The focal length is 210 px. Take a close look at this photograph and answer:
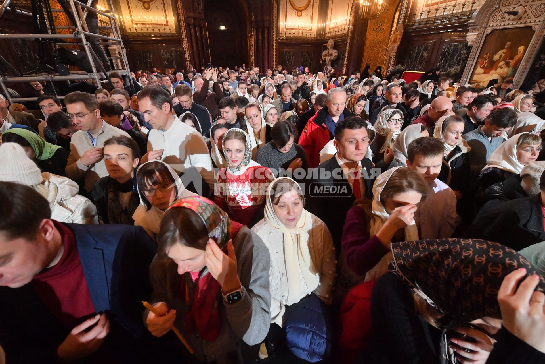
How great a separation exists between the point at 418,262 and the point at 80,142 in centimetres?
343

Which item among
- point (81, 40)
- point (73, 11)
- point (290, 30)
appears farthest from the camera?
point (290, 30)

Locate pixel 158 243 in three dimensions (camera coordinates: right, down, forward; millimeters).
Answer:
(-571, 306, 1047)

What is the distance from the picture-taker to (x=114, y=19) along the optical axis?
645cm

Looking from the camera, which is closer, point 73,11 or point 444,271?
point 444,271

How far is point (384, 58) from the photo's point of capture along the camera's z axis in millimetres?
12672

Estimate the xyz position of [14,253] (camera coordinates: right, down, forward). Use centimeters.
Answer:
(-106, 29, 86)

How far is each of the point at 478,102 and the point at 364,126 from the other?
2.77 m

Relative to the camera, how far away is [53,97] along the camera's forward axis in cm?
362

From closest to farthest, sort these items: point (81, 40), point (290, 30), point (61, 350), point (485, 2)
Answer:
1. point (61, 350)
2. point (81, 40)
3. point (485, 2)
4. point (290, 30)

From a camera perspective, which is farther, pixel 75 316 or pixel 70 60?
pixel 70 60

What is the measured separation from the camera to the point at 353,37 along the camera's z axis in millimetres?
14398

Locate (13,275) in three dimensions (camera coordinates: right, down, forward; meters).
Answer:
(-1.07, 0.38, 0.87)

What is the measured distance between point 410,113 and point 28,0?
37.4 feet

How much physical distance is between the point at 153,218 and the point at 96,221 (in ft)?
1.94

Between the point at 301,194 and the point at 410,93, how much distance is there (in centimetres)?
468

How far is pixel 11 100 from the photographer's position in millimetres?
3830

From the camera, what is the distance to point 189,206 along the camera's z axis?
1.09 metres

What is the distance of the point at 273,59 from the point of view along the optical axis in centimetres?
1820

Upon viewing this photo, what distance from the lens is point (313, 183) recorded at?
93.4 inches

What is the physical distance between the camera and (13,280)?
89 centimetres

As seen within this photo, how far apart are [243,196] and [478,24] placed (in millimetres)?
11663

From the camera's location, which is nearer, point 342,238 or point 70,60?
point 342,238
